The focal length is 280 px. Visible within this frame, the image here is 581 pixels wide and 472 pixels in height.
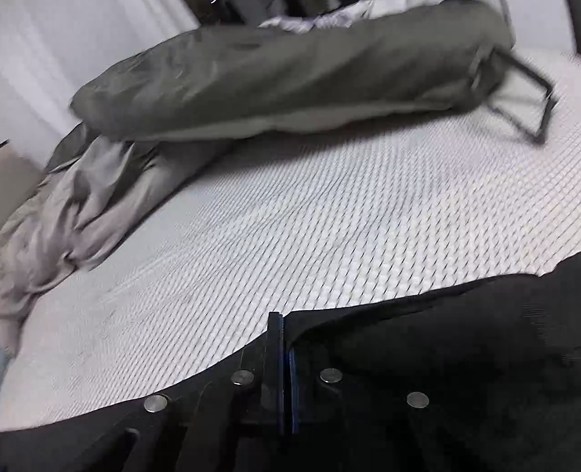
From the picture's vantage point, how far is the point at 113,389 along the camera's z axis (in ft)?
0.732

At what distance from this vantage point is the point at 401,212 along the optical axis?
223mm

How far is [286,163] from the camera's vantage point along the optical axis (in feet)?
1.226

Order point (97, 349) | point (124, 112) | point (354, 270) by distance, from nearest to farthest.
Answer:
point (354, 270), point (97, 349), point (124, 112)

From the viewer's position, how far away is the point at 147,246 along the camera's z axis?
1.313 feet

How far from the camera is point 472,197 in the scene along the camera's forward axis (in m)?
0.198

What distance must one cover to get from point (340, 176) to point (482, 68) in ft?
0.759

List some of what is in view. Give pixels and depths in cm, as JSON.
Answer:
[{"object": "dark green bag", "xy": [292, 85], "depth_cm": 28.7}]

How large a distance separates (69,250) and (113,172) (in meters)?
0.231

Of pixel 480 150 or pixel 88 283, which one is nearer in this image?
pixel 480 150

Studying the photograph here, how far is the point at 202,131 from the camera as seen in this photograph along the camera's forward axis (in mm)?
348

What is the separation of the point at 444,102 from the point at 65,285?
30.57 inches

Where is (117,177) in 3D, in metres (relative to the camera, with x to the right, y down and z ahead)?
(-0.316, -0.111, 0.437)

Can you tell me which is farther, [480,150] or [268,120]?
[268,120]

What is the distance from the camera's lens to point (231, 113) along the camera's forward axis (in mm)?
322

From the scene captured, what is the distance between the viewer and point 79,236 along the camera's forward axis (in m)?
0.468

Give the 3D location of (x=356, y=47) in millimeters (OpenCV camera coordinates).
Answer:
(76, -210, 255)

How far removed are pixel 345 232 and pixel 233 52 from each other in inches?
11.15
